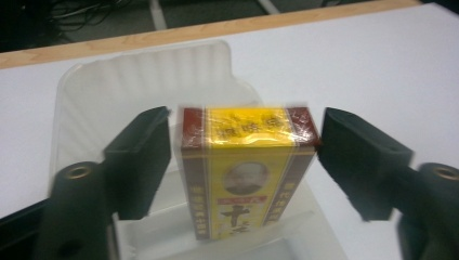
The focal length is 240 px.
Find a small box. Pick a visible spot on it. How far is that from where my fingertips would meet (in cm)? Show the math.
Where the fingertips would meet: pixel (250, 134), depth ~ 11.2 cm
Small box: pixel (247, 146), depth ~ 9.5 cm
Forward = object depth - fingertip depth = 9.5 - 11.2 = -1.7 cm
Right of the fingertips ~ -0.3 cm
Down from the fingertips ~ 0.5 cm
Straight-line distance = sqrt(forward**2 + right**2 + down**2) = sqrt((-1.7)**2 + (-0.3)**2 + 0.5**2) = 1.8 cm
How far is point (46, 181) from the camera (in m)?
0.205
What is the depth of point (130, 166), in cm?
7.1
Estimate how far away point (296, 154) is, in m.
0.093
